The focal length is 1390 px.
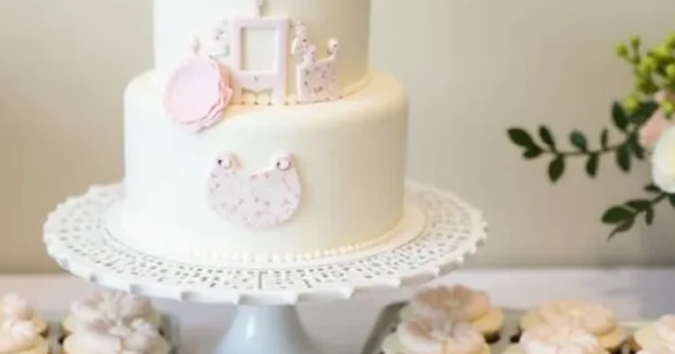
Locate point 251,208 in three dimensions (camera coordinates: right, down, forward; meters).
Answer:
(-0.07, 0.03, 1.12)

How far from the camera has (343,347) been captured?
4.41ft

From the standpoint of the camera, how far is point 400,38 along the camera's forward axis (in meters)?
1.48

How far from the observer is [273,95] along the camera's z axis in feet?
3.70

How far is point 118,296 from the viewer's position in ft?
4.27

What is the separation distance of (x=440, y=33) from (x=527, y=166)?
18cm

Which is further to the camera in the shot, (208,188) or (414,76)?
(414,76)

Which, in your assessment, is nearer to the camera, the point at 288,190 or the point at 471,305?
the point at 288,190

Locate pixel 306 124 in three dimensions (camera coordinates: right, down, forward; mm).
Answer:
(-25, -42, 1112)

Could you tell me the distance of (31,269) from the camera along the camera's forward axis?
5.06 feet

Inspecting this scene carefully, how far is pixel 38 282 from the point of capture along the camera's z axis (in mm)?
1507

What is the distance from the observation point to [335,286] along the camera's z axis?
3.55 feet

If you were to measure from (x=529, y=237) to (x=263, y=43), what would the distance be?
56 centimetres

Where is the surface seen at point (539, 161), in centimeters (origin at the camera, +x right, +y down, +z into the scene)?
(22, -2, 155)

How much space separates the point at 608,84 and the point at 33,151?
63cm

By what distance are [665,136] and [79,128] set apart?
0.61 m

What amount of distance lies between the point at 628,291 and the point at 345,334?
337mm

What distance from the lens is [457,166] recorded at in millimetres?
1533

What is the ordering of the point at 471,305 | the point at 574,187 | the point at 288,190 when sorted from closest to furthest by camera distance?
the point at 288,190 → the point at 471,305 → the point at 574,187

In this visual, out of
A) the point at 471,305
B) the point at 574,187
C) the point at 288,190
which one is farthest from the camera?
the point at 574,187

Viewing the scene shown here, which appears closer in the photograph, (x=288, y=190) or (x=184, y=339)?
(x=288, y=190)

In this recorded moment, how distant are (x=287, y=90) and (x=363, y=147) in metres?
0.08

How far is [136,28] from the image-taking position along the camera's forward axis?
1.45m
